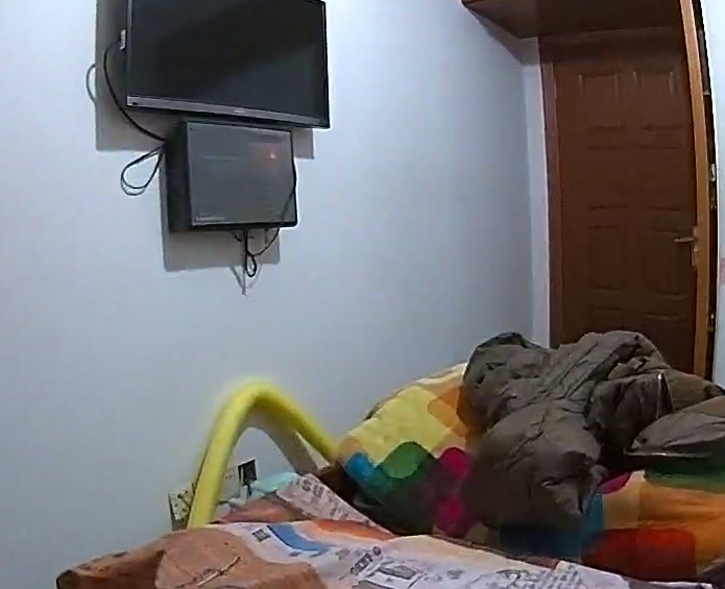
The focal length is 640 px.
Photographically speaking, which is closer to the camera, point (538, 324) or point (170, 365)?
point (170, 365)

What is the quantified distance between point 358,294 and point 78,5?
51.55 inches

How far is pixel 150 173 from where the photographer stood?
1.56 m

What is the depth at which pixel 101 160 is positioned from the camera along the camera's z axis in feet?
4.74

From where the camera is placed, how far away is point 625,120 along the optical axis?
3.02 metres

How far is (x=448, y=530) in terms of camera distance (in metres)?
1.01

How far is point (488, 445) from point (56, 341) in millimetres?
1001

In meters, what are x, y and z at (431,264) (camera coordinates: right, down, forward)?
(0.272, -0.125, 2.578)

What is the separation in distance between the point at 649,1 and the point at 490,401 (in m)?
2.39

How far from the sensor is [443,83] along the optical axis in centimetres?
265.7

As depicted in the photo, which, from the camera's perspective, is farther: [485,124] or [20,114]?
[485,124]

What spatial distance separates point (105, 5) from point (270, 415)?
1248 mm

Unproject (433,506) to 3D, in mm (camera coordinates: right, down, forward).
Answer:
(123, 361, 1060)

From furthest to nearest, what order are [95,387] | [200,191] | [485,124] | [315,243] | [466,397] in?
[485,124] > [315,243] > [200,191] > [95,387] > [466,397]

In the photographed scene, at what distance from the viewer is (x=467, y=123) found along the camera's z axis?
2.82 meters

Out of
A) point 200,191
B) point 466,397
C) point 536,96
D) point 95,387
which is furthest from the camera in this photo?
point 536,96

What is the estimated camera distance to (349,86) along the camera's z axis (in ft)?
7.13

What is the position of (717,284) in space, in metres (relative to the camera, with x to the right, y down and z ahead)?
(1.364, -0.106, 2.244)

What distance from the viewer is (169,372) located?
160.1 centimetres

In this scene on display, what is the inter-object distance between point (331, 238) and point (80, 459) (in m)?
1.07

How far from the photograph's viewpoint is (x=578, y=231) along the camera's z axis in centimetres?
322.9

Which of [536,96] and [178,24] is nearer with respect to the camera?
[178,24]

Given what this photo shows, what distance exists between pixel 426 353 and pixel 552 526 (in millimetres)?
1747
